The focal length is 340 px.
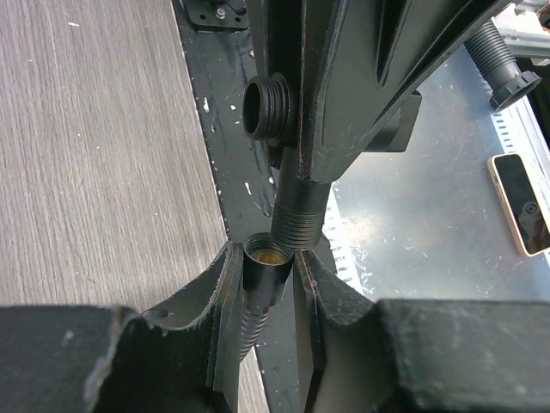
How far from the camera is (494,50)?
518 mm

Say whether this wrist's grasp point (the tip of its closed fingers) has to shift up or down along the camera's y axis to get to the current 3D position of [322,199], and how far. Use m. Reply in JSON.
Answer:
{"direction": "up", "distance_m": 0.022}

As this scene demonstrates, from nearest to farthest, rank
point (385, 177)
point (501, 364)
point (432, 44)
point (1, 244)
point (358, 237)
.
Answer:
point (501, 364)
point (432, 44)
point (1, 244)
point (358, 237)
point (385, 177)

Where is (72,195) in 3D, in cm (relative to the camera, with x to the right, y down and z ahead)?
(-16.4, -1.0, 27.0)

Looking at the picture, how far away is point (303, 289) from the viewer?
9.1 centimetres

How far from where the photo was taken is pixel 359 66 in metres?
0.094

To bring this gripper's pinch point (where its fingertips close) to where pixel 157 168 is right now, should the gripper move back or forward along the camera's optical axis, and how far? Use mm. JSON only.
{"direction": "forward", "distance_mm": 155}

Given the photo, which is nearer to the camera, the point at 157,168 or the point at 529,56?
the point at 157,168

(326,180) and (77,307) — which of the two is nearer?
(77,307)

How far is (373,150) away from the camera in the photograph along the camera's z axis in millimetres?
128

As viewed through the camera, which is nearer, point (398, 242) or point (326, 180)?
point (326, 180)

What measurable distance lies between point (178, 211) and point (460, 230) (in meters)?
0.353

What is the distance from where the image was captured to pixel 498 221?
0.469m

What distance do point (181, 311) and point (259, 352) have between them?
245mm

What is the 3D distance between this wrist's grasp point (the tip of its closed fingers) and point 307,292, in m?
0.062

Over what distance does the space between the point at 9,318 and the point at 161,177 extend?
28.3 centimetres

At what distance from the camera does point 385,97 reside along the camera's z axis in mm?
103

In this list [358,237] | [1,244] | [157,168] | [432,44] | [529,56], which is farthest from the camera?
[529,56]

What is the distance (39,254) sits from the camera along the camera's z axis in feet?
0.824

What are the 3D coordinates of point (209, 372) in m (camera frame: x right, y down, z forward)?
(-0.013, 0.032, 0.066)

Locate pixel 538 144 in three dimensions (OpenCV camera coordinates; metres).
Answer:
(0.443, -0.108, 0.562)

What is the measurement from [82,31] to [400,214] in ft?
1.251

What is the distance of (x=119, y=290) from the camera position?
0.873 ft

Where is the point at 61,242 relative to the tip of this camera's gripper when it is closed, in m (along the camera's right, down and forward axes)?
(-0.163, 0.008, 0.109)

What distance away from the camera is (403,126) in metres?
0.124

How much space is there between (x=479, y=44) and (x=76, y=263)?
627mm

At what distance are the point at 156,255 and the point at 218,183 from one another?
0.287ft
